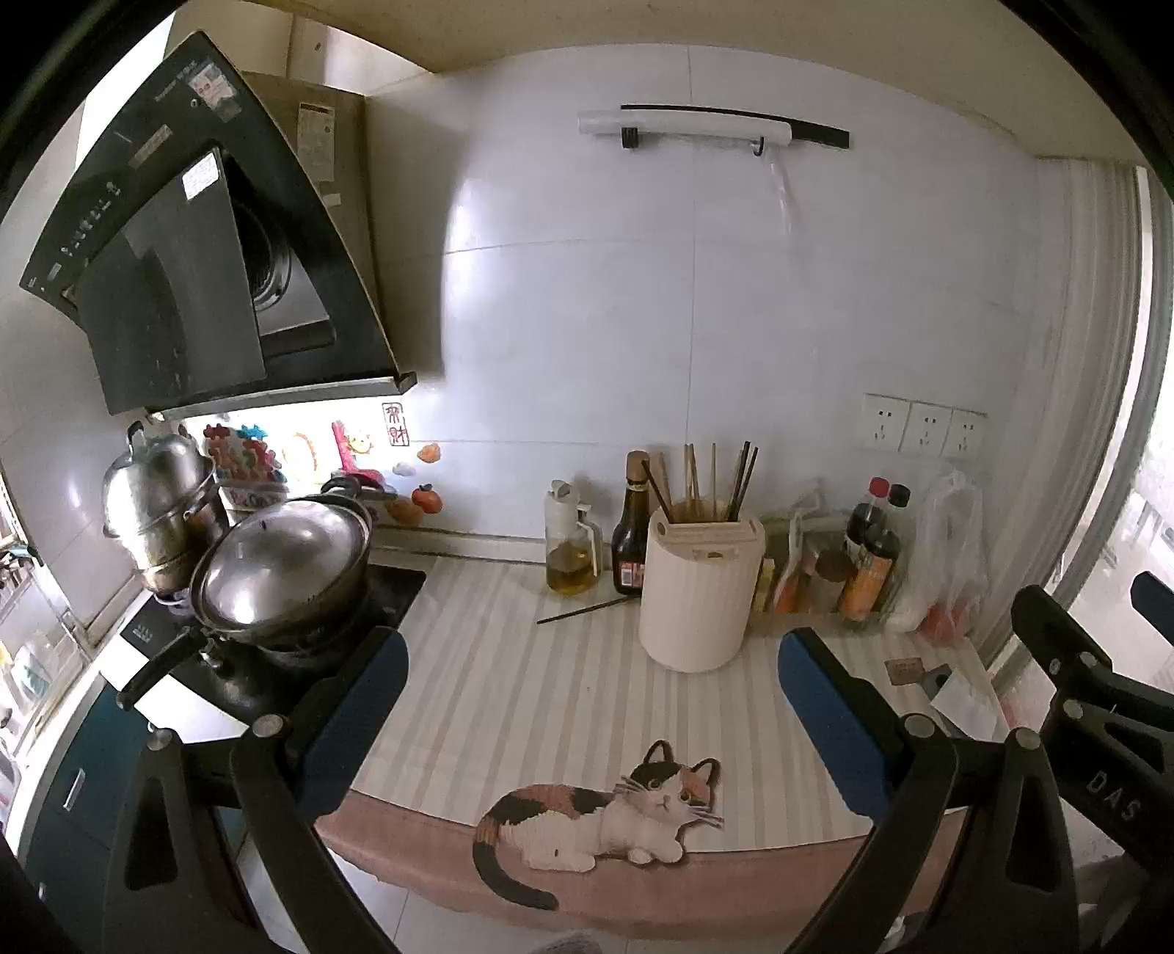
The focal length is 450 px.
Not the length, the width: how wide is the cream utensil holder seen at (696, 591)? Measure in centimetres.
approximately 13.5 cm
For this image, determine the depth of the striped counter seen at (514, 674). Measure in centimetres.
approximately 57.5 cm
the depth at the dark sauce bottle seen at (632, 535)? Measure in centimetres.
approximately 63.9 cm
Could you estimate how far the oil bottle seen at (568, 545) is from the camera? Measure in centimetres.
approximately 66.2 cm
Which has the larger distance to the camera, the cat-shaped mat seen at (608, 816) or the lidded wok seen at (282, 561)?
the lidded wok
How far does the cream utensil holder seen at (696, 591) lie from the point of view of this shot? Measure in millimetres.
approximately 487 mm
